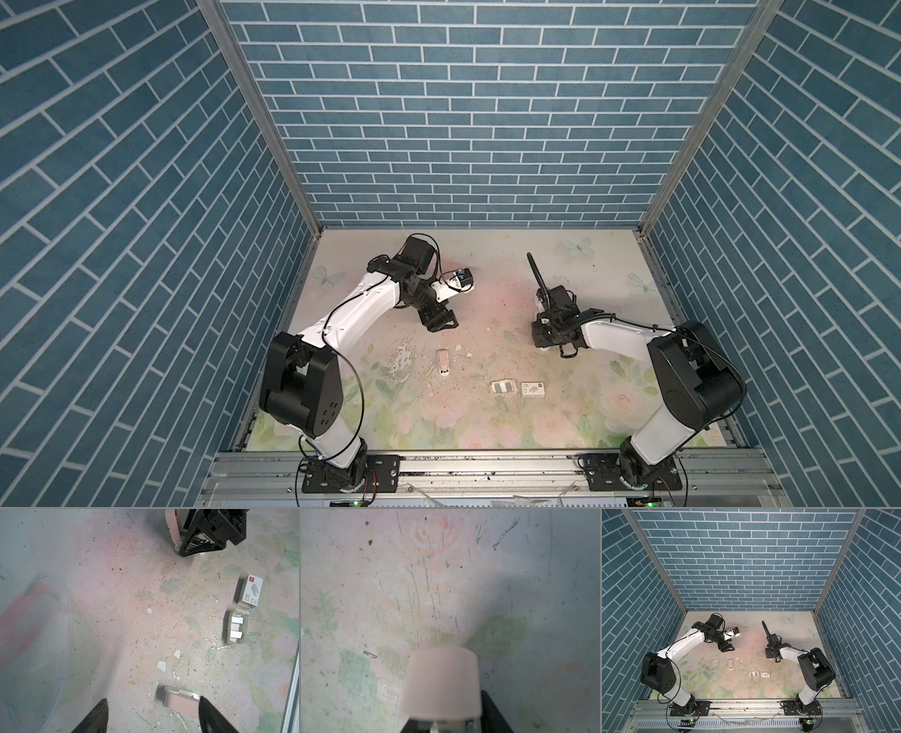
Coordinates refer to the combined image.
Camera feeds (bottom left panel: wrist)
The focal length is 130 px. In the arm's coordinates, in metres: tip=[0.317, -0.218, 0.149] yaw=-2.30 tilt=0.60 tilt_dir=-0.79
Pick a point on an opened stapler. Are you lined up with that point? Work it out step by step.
Opened stapler: at (173, 528)
Where the gripper would land if lowered vertically: (148, 671)
Error right in the image ≈ 0.040 m
Error up in the image ≈ 0.224 m
Image right, in the arm's axes = (cos(yaw), sin(yaw)) = (cos(-2.30), sin(-2.30)) = (-0.666, -0.746)
Image up, in the arm's axes = (-sin(yaw), cos(yaw)) = (0.746, -0.666)
Move = error right × image right + error up × image up = 0.040 × (-0.666, -0.746) + 0.224 × (0.746, -0.666) = (0.140, -0.179) m
Goal = tip + move = (0.317, -0.218) + (0.140, -0.179) = (0.457, -0.397) m
Length of the move = √(0.140² + (-0.179)²) = 0.227 m
Lined up (within 0.02 m)? 0.227 ≥ 0.02, so no
